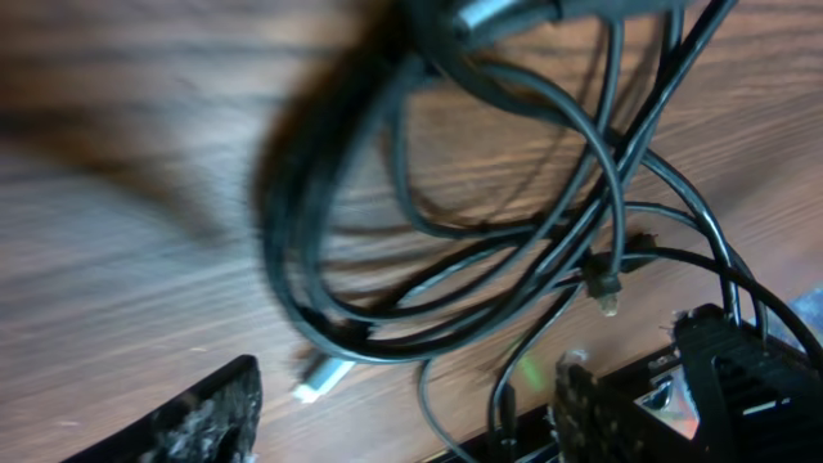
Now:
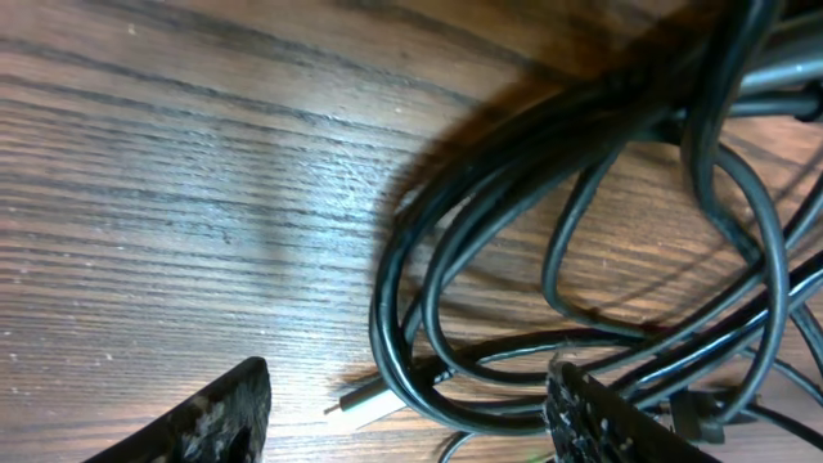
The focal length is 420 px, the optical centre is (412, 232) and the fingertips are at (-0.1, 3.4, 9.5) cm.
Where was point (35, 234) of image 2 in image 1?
out of view
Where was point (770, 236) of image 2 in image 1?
[581, 123]
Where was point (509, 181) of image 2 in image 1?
[328, 164]
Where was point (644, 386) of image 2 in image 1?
[546, 271]
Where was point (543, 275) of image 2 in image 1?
[409, 219]
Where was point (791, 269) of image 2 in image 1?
[623, 134]
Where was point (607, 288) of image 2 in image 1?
[484, 202]
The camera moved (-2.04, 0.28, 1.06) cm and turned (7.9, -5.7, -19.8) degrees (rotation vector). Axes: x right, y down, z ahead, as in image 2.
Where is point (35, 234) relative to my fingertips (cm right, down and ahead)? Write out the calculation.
Same point in image 1: out of view, so can't triangulate
Estimated depth ~ 8.3 cm
Right of the camera = (x - centre x) * depth / focal length = (35 - 412) * 8.3 / 420 = -7.5 cm
Down from the camera = (y - centre y) * depth / focal length = (234 - 232) * 8.3 / 420 = 0.0 cm
From the fingertips = (right, down, depth) - fingertips = (-7.5, 0.0, 8.3) - (-0.1, 3.4, 9.5) = (-7.4, -3.4, -1.2) cm
Is that point where the fingertips would close? no
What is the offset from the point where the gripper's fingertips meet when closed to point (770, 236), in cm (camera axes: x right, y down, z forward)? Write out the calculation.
Same point in image 1: (581, 123)
Lens distortion: small
With the camera's turn undone = (581, 123) rotated by (-7.9, 5.7, 19.8) degrees = (646, 250)
Parallax in x = 646 - 770 = -124 px
Pixels from centre = 646 - 412 = 234 px
Depth = (focal length * move right - pixels from centre * move ahead) / parallax = (420 * (-2.04) - 234 * 1.06) / (-124) = (-856.8 - 248.04) / (-124) = -1104.84 / (-124) = 8.9 cm
Right of the camera = (x - centre x) * depth / focal length = (770 - 412) * 8.9 / 420 = 7.6 cm
Down from the camera = (y - centre y) * depth / focal length = (236 - 232) * 8.9 / 420 = 0.1 cm
From the fingertips = (right, down, depth) - fingertips = (7.6, 0.1, 8.9) - (-0.1, 3.4, 9.5) = (7.7, -3.3, -0.6) cm
Is that point where the fingertips would close? no
